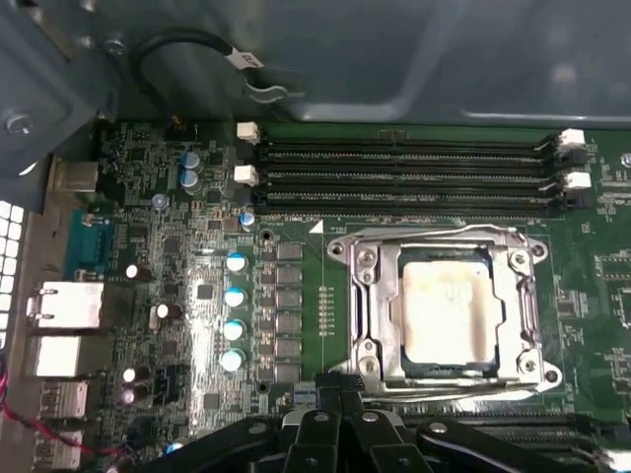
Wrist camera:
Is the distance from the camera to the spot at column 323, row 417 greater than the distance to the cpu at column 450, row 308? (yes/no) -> no
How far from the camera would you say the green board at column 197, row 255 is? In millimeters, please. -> approximately 179 mm
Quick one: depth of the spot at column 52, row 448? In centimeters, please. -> approximately 14.7 cm
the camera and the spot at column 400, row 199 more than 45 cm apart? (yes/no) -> no
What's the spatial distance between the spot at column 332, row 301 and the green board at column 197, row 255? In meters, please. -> approximately 0.065 m
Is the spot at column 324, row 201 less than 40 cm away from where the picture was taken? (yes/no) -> yes
